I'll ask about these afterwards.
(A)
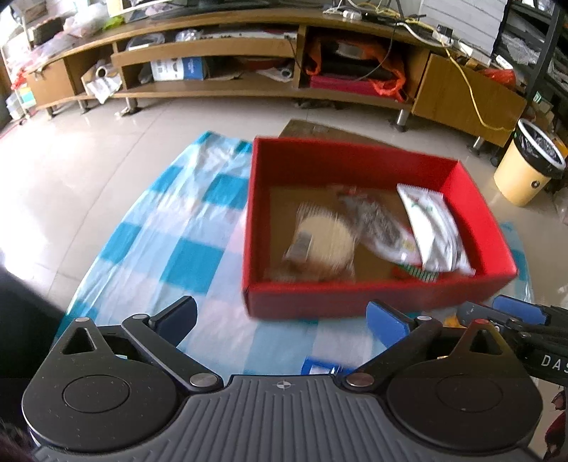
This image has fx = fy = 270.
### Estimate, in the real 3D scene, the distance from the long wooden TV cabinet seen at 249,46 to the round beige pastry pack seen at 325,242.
73.3 cm.

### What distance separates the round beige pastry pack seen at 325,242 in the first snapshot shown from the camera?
23.8 cm.

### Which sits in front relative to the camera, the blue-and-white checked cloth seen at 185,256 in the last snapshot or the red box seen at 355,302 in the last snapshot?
The red box.

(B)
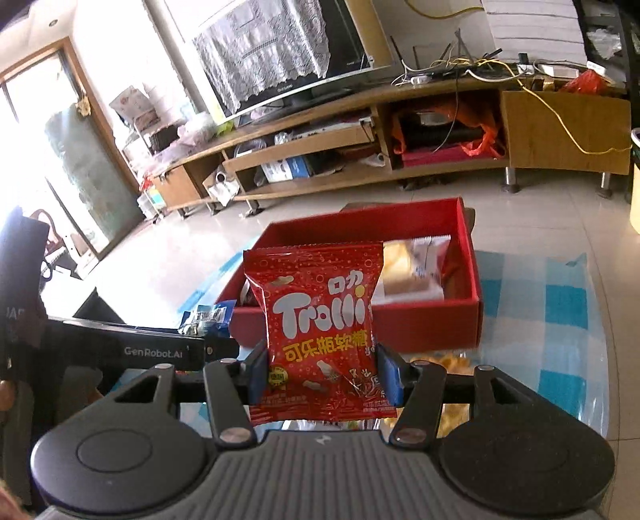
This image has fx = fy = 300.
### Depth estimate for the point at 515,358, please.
23.3 cm.

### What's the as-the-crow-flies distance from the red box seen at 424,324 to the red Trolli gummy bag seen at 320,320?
15.5 cm.

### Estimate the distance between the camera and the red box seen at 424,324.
24.5 cm.

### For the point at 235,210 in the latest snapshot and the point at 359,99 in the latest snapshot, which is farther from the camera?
The point at 235,210 in the latest snapshot.

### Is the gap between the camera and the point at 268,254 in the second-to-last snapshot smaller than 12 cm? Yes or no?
No.

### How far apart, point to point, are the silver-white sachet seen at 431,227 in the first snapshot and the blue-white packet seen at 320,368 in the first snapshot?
19.0 cm.

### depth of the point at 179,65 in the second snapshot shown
130.9 cm.

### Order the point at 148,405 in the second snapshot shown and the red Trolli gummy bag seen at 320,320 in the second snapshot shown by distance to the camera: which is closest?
The point at 148,405 in the second snapshot shown.

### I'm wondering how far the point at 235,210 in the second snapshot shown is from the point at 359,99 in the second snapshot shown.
96.2 cm.

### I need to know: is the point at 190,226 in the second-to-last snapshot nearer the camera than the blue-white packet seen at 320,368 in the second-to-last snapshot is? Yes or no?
No.

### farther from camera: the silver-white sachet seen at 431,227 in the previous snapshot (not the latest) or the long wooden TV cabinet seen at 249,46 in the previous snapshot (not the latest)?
The long wooden TV cabinet.

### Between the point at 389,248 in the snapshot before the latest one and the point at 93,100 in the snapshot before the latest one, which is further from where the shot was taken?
The point at 93,100 in the snapshot before the latest one.

